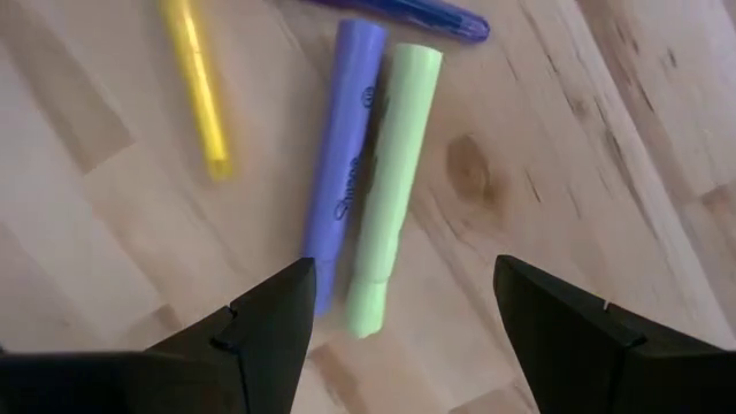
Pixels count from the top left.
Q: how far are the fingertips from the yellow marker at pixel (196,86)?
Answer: Distance is 11.2 cm.
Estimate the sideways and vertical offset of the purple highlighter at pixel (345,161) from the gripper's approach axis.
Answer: It's 2.2 cm to the left and 2.1 cm up in the gripper's frame.
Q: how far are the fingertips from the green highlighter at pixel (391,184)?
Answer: Distance is 4.5 cm.
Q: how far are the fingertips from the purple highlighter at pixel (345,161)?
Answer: Distance is 5.5 cm.
